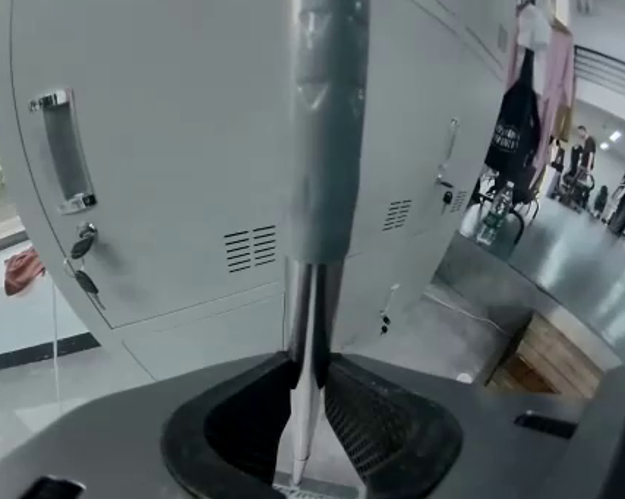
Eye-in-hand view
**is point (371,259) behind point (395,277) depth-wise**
no

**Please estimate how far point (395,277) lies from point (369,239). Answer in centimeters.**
about 22.5 cm

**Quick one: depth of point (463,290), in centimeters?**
about 104.3 cm

